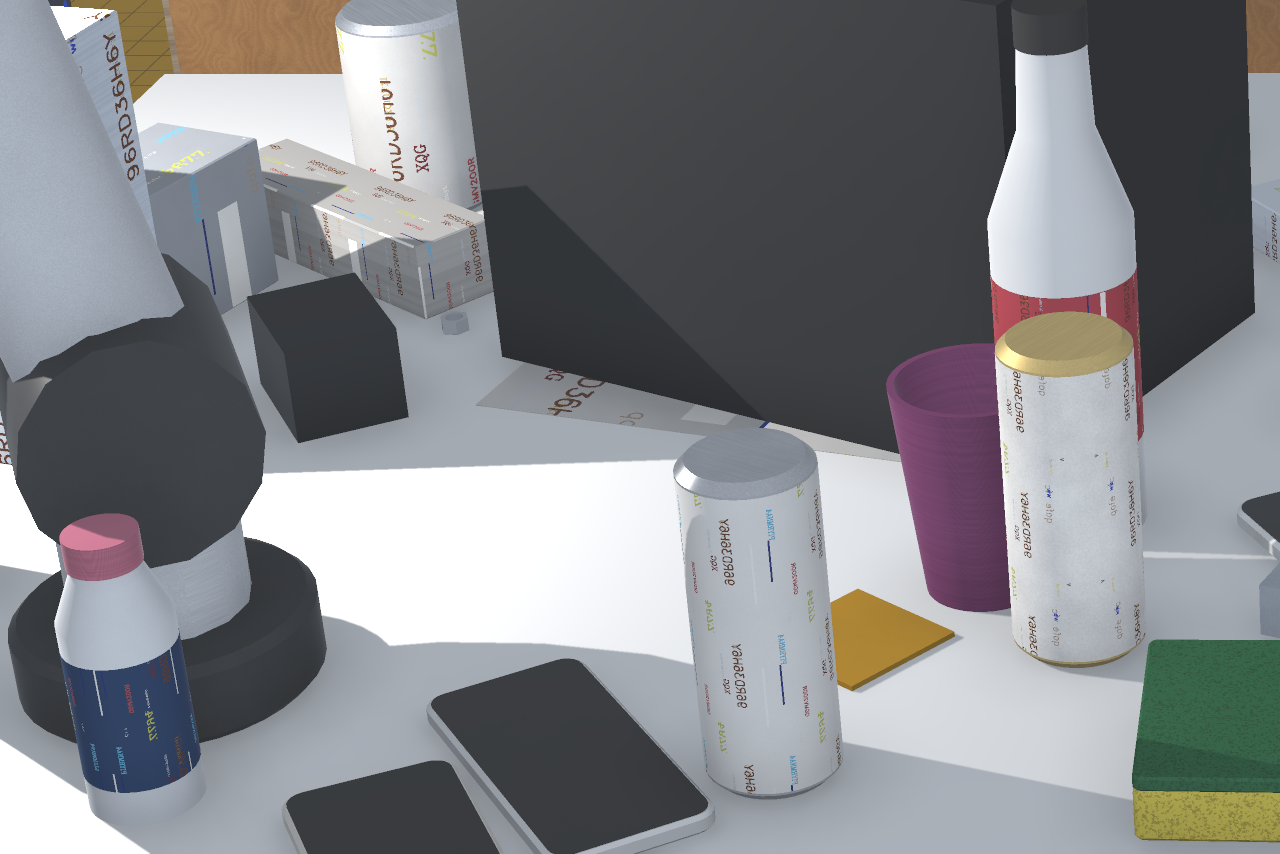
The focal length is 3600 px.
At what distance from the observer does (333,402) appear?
167.8cm

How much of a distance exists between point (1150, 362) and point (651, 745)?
36.9cm

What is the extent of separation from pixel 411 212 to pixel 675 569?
0.360 metres

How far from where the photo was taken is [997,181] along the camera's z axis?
1508 mm

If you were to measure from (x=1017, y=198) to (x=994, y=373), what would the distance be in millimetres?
75

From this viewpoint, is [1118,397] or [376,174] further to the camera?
[376,174]

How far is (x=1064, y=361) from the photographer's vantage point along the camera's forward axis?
1.362m

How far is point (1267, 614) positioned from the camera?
1.424 metres

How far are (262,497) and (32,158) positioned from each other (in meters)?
0.318

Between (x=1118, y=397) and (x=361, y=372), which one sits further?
(x=361, y=372)

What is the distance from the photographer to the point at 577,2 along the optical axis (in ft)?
5.308

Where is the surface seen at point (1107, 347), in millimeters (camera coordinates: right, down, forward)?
(178, -30, 1369)

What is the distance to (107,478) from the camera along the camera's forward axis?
1389 mm

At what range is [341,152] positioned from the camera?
6.619ft

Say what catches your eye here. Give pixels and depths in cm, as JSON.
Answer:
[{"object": "bottle", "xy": [126, 677], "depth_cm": 135.6}, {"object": "can", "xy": [759, 612], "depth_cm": 131.6}]

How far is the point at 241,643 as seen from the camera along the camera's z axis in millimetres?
1435

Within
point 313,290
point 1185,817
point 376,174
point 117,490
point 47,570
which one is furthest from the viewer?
point 376,174

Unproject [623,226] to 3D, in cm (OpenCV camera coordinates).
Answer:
(-0.8, -9.2, 165.7)
